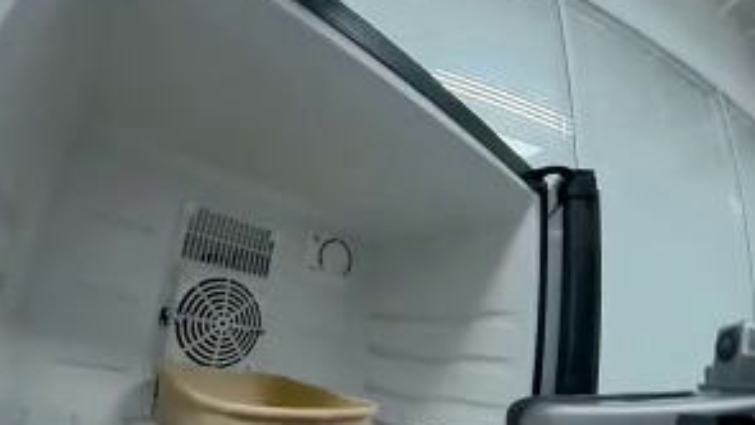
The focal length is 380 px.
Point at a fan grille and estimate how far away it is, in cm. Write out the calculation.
Location: (218, 316)
Endpoints: (175, 322), (262, 322)
Size in pixels = 262 - 175 = 87 px
Physical size: about 7.9 cm
Distance = focal length * physical size / size in pixels = 380 * 7.9 / 87 = 34.5 cm
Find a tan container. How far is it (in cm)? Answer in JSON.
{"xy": [206, 408], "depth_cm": 18.2}
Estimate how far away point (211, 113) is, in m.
0.251
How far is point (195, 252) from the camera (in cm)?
32.9
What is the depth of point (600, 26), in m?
1.257
